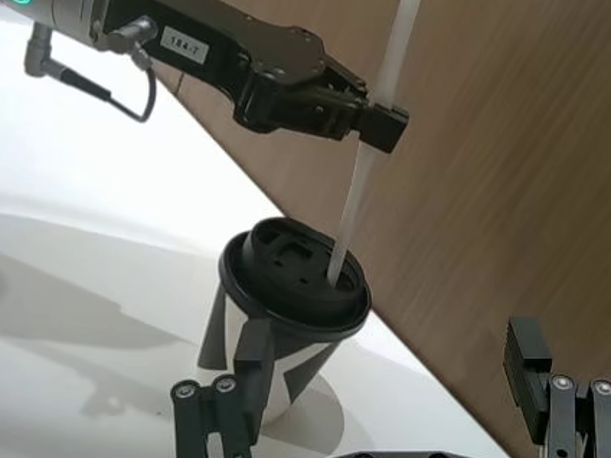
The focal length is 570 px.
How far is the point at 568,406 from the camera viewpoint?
0.140 m

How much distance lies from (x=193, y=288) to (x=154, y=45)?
0.220m

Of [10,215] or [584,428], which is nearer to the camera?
[584,428]

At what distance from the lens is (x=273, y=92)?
233mm

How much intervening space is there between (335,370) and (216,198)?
22.1cm

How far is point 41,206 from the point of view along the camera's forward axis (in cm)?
44.5

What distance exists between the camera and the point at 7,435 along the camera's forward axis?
0.291 meters

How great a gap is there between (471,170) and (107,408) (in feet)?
0.980

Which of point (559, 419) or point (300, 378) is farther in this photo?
point (300, 378)

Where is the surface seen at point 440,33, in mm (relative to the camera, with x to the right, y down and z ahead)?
(109, -158, 445)

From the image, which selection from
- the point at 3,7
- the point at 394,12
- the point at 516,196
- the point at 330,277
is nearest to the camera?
the point at 330,277

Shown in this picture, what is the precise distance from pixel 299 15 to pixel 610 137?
0.332 m

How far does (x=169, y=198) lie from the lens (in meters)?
0.526

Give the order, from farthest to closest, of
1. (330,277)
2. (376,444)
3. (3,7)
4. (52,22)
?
(3,7)
(376,444)
(330,277)
(52,22)

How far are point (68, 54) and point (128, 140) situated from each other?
0.193m

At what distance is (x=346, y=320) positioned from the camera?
30.4cm

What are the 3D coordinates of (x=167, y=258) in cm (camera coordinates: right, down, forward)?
(-10.6, 2.3, 45.2)

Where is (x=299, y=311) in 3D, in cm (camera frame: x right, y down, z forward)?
(-0.3, 4.2, 29.3)

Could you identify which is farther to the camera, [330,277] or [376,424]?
[376,424]

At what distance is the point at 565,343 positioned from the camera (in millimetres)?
387

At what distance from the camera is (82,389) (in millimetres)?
328

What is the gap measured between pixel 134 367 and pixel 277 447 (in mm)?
98

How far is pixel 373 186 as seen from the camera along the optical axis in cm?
50.5
